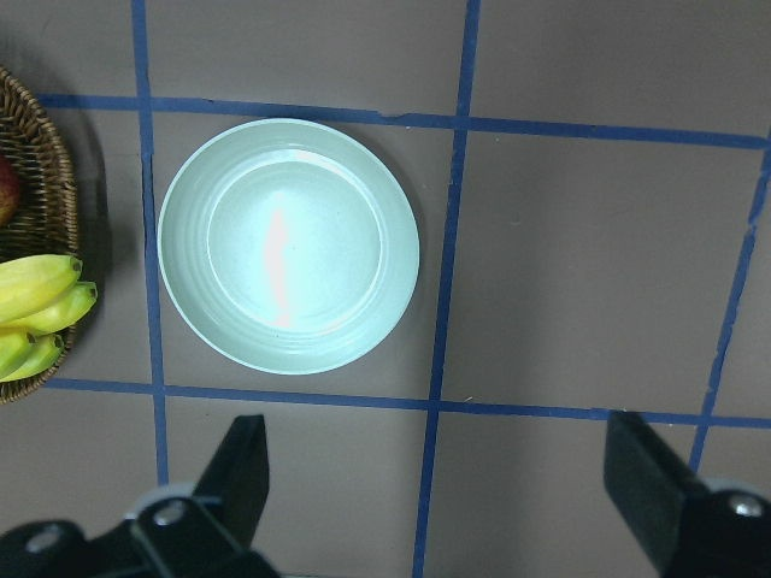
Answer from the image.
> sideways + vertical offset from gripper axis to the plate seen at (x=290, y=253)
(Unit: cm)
10.0 to the left, 0.6 up
